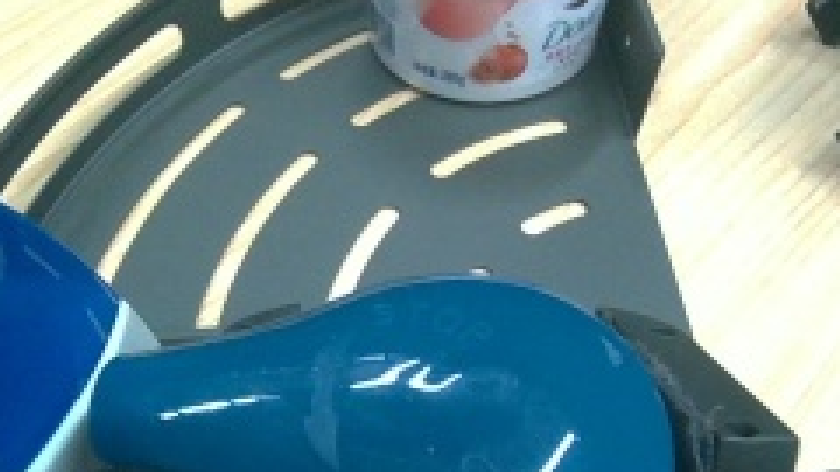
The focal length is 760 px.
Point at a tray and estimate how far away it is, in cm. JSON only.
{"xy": [271, 183], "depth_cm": 27.5}
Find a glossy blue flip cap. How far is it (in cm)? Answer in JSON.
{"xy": [421, 435], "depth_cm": 7.4}
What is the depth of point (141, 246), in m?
0.262
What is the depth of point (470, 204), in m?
0.267
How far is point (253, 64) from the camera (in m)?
0.309
